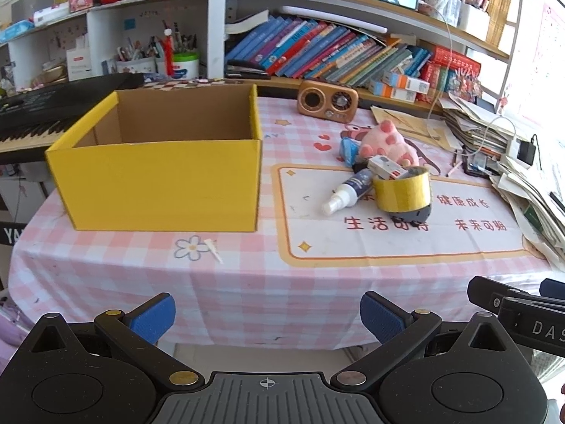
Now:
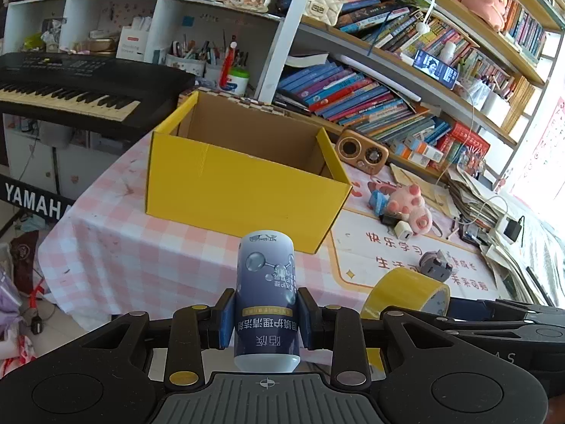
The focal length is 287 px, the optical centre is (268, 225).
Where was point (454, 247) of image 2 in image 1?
[457, 184]
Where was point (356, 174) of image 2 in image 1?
[327, 126]
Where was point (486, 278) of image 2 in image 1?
[503, 214]
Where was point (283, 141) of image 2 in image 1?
[216, 112]
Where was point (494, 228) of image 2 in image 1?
[505, 154]
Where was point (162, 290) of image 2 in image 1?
[112, 301]
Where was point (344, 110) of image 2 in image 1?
[306, 63]
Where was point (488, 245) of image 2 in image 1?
[499, 174]
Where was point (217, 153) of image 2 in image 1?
[101, 152]
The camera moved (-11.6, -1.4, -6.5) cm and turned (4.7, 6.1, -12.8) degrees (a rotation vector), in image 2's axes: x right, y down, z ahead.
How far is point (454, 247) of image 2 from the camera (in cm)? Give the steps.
In image 1: (457, 184)
Lens distortion: too large to triangulate
Estimated depth ≈ 57.9 cm
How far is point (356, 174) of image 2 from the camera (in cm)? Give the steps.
In image 1: (327, 126)
Lens distortion: too large to triangulate
Estimated depth ≈ 68.7 cm
